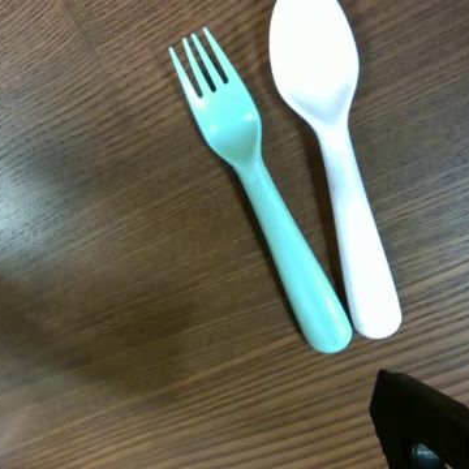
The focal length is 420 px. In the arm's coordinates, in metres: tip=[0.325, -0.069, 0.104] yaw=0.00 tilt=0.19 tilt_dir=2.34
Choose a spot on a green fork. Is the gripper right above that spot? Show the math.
Green fork: pixel (224, 111)
Going straight down, the gripper lands at: (217, 236)
Error right in the picture ~ 0.002 m
Error up in the picture ~ 0.058 m
Picture right, in the arm's axes = (cos(yaw), sin(yaw)) = (cos(0.00), sin(0.00)) = (1.000, 0.000)
Picture up, in the arm's axes = (-sin(yaw), cos(yaw)) = (0.000, 1.000)
Move = error right * picture right + error up * picture up = 0.002 * (1.000, 0.000) + 0.058 * (0.000, 1.000) = (0.002, 0.058) m
Target = tip + move = (0.325, -0.069) + (0.002, 0.058) = (0.327, -0.011) m
Length of the move = sqrt(0.002**2 + 0.058**2) = 0.058 m
Lined up (within 0.02 m)? 0.058 >= 0.02, so no
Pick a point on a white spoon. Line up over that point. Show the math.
White spoon: pixel (314, 60)
Going straight down, the gripper lands at: (217, 236)
Error right in the picture ~ 0.037 m
Error up in the picture ~ 0.078 m
Picture right, in the arm's axes = (cos(yaw), sin(yaw)) = (cos(0.00), sin(0.00)) = (1.000, 0.000)
Picture up, in the arm's axes = (-sin(yaw), cos(yaw)) = (0.000, 1.000)
Move = error right * picture right + error up * picture up = 0.037 * (1.000, 0.000) + 0.078 * (0.000, 1.000) = (0.037, 0.078) m
Target = tip + move = (0.325, -0.069) + (0.037, 0.078) = (0.362, 0.009) m
Length of the move = sqrt(0.037**2 + 0.078**2) = 0.086 m
Already lined up (within 0.02 m)? 0.086 >= 0.02, so no
